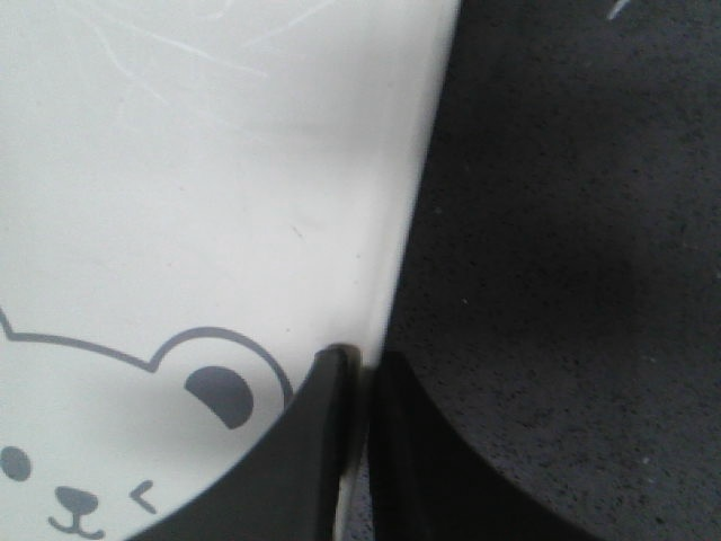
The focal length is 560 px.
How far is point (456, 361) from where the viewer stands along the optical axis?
290mm

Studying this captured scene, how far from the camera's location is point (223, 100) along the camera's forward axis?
4.70 inches

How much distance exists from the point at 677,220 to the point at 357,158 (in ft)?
0.82

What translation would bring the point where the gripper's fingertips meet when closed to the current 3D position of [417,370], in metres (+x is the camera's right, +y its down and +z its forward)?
(0.032, 0.033, 0.171)

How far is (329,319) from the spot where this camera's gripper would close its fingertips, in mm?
17

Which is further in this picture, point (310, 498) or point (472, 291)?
point (472, 291)

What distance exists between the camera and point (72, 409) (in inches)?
5.51

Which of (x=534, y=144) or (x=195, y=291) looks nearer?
(x=195, y=291)

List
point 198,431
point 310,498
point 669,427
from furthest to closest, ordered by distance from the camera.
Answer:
point 669,427
point 198,431
point 310,498

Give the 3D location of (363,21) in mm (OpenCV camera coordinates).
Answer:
(1, -44, 109)

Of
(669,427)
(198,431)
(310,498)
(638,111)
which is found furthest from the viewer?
(638,111)

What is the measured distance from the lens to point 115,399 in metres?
0.14

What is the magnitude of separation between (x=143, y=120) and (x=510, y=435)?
0.23m

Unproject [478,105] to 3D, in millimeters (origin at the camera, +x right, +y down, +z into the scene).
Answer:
(70, -83, 324)

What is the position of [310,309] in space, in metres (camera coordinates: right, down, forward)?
(-0.011, 0.014, 0.128)

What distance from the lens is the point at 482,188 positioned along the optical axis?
0.31 m

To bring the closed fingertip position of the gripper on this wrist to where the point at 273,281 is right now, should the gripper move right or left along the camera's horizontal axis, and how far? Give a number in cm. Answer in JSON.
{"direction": "left", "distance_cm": 1.9}

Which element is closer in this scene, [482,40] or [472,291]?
[472,291]

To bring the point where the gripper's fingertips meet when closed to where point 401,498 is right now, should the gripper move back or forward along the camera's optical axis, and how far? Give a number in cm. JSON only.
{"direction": "back", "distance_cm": 5.3}

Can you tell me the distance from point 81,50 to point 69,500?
11.2 centimetres

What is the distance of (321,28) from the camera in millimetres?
112

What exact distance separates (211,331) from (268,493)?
70 mm

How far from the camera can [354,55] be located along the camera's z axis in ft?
0.37

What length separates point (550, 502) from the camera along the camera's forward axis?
0.27 meters

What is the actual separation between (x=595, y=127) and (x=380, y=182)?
24.2 centimetres

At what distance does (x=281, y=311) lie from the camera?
12.9 cm

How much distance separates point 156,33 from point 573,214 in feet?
0.82
